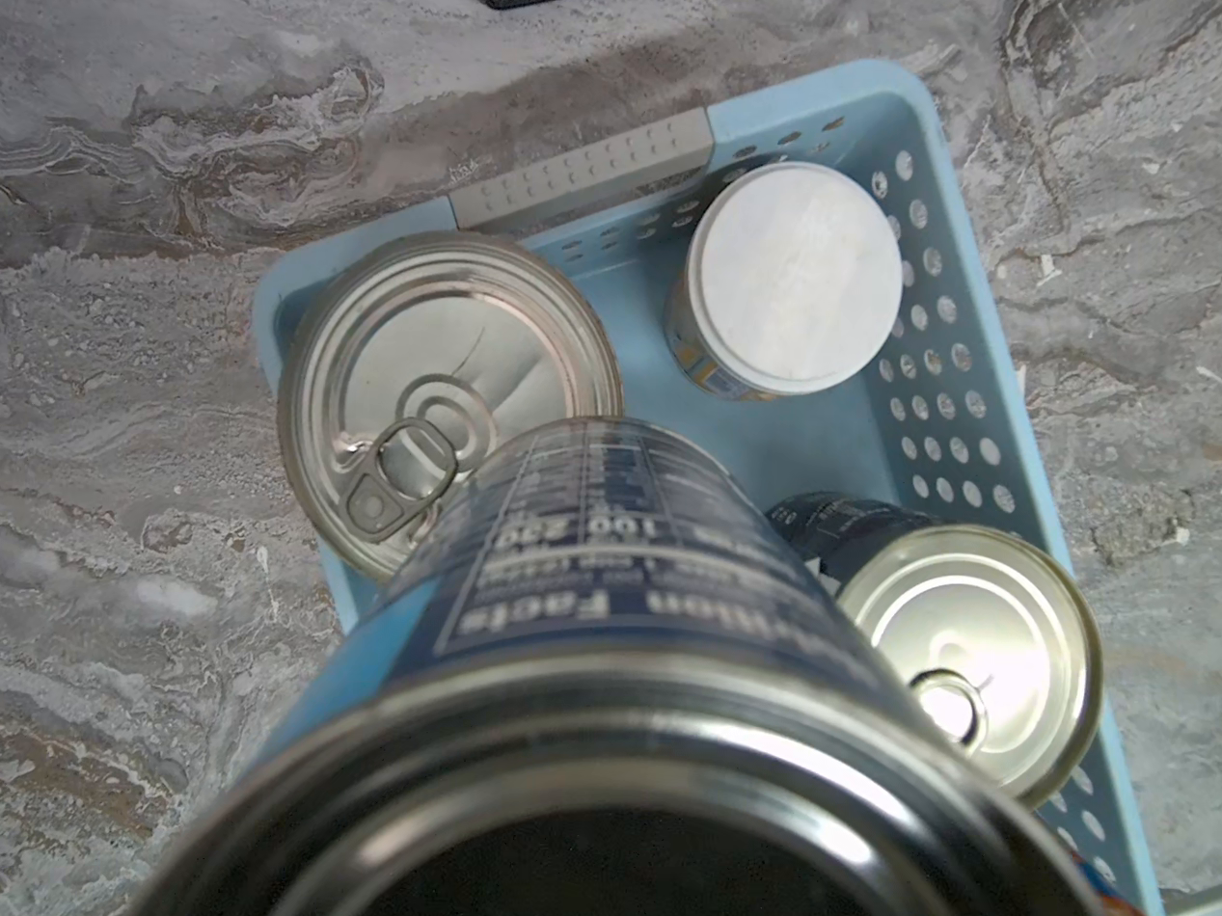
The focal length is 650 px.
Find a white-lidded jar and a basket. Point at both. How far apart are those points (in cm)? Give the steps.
White-lidded jar: at (782, 308), depth ≈ 19.3 cm
Basket: at (859, 135), depth ≈ 20.8 cm
Offset in the image plane ≈ 6.2 cm
Depth offset = 20.8 - 19.3 = 1.5 cm
Distance = sqrt(offset in the image plane^2 + depth offset^2) = sqrt(6.2^2 + 1.5^2) = 6.4 cm
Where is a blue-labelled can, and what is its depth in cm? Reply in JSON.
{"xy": [770, 826], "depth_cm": 5.3}
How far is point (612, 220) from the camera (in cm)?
22.1
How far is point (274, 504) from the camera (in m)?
0.270
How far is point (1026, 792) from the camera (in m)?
0.165
